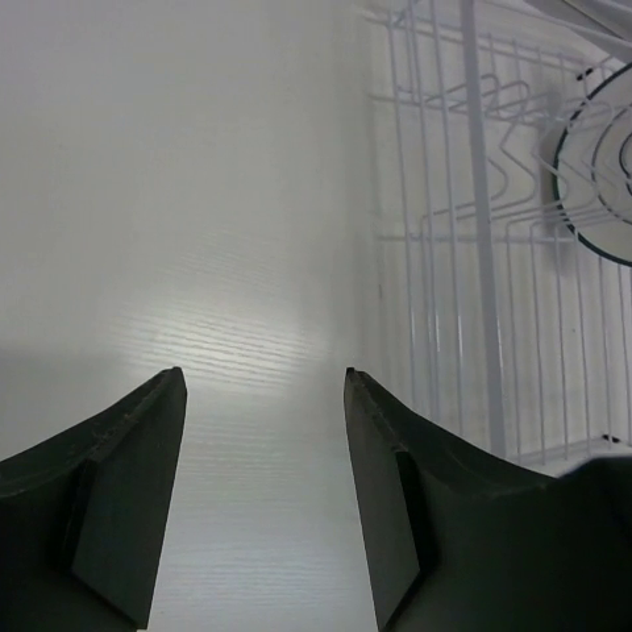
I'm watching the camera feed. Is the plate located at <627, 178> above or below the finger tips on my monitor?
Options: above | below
above
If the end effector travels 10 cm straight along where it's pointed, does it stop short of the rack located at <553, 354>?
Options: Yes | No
Yes
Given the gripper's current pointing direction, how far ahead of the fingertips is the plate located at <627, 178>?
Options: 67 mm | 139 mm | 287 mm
287 mm
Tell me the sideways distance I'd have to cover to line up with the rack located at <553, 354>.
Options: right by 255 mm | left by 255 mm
right by 255 mm
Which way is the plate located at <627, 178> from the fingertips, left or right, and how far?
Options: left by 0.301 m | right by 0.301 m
right by 0.301 m
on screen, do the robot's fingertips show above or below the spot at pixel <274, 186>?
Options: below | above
below
